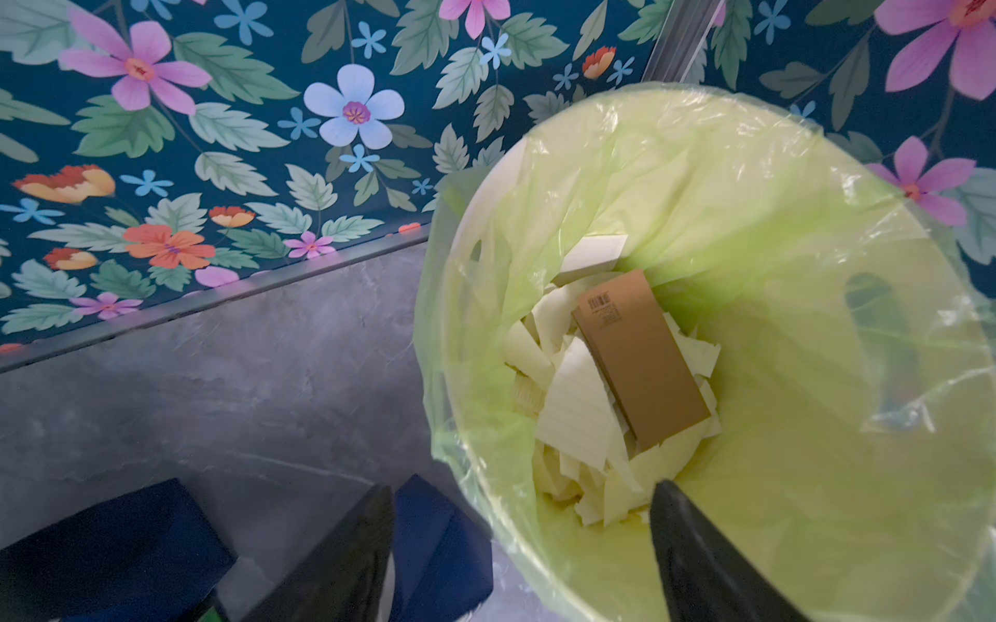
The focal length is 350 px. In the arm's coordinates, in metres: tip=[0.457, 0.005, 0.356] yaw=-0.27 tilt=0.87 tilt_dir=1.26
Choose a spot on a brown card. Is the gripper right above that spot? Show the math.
Brown card: pixel (641, 361)
Spot straight below the gripper: (512, 491)
Offset right in the image ~ 0.119 m
Offset up in the image ~ 0.088 m
Image right, in the arm's axes = (cos(yaw), sin(yaw)) = (cos(-0.27), sin(-0.27)) = (0.964, -0.267)
Image up, in the arm's axes = (-sin(yaw), cos(yaw)) = (0.267, 0.964)
Move = offset right * image right + offset up * image up = 0.119 * (0.964, -0.267) + 0.088 * (0.267, 0.964) = (0.138, 0.053) m
Target = tip + move = (0.457, 0.005) + (0.138, 0.053) = (0.595, 0.058) m
Length of the move = sqrt(0.138**2 + 0.053**2) = 0.148 m
Lined up (within 0.02 m)? 0.148 >= 0.02, so no
